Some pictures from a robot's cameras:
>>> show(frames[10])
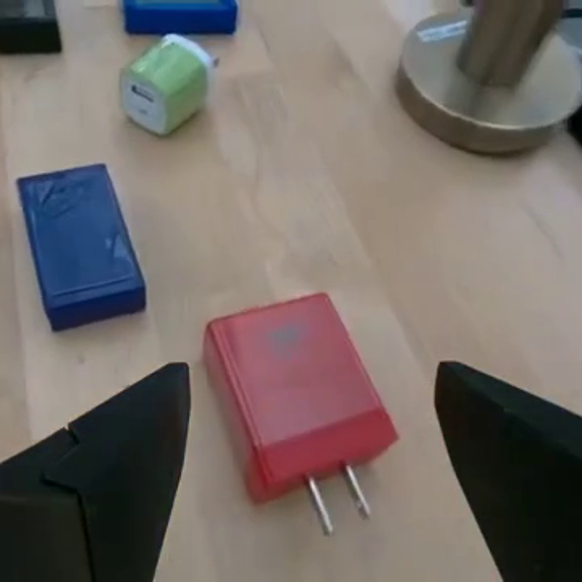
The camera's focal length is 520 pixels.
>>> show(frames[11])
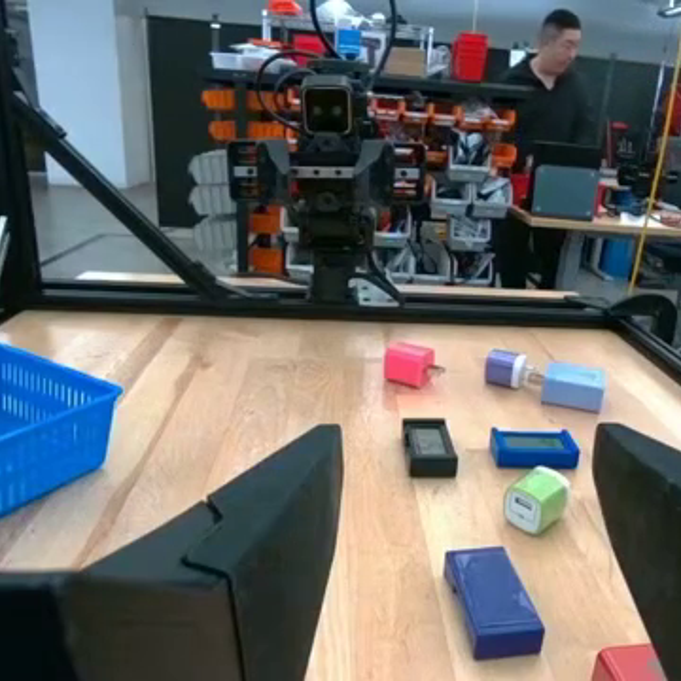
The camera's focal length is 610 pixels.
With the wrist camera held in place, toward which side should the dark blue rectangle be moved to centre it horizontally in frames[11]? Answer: left
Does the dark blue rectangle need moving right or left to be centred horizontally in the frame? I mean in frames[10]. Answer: right
